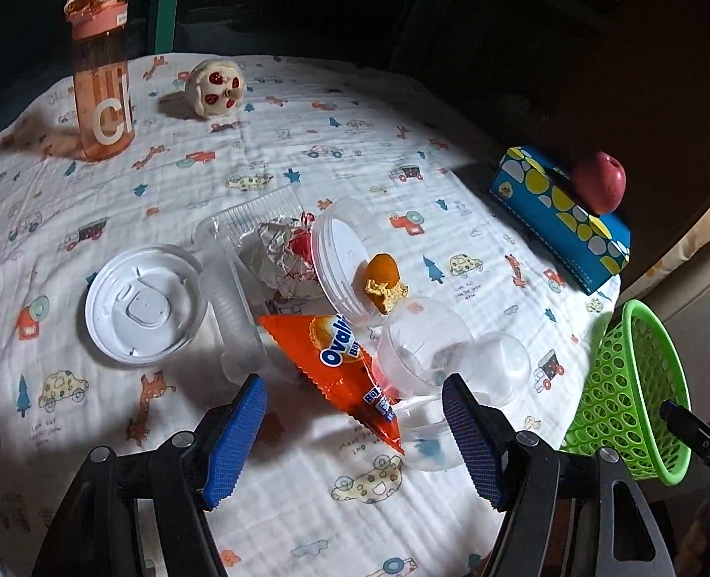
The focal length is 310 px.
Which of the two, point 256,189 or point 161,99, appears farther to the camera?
point 161,99

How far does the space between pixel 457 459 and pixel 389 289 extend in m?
0.131

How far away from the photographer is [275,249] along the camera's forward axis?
0.630 feet

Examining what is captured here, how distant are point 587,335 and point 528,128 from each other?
496 millimetres

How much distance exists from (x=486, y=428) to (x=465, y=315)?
0.196 meters

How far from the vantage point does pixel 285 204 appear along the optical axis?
217 mm

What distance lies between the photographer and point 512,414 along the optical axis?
8.43 inches

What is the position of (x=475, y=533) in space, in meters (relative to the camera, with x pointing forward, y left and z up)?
(0.150, -0.084, -0.167)

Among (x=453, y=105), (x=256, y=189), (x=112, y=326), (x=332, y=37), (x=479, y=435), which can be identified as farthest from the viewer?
(x=453, y=105)

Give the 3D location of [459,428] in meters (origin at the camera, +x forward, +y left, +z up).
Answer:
(0.096, -0.037, -0.048)

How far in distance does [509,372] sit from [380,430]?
0.159 meters

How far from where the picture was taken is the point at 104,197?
0.749ft

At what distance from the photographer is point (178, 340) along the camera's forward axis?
0.596 ft

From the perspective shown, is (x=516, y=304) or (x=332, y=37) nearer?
(x=516, y=304)

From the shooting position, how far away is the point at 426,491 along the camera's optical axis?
0.165 m

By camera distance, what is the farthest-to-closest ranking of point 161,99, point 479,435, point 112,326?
point 161,99, point 112,326, point 479,435

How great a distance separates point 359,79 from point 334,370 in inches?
25.96

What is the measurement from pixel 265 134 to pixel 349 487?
1.275 feet

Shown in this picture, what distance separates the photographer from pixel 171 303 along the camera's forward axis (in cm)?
19.5

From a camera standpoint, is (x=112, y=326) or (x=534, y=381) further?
(x=534, y=381)

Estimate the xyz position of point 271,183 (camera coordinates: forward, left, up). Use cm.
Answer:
(29.7, 8.5, 10.8)

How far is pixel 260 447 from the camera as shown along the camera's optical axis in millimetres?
161

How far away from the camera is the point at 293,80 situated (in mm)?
496
